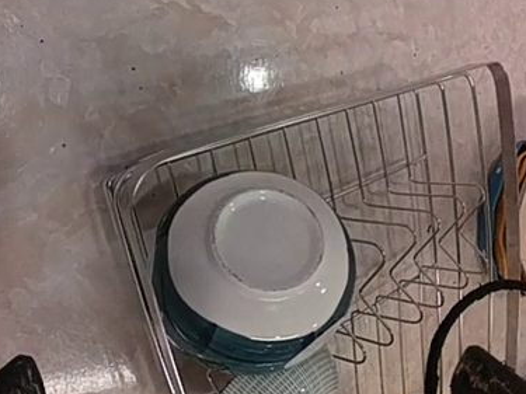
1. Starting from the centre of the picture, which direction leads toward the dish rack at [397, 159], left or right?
Right
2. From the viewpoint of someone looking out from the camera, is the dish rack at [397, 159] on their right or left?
Right
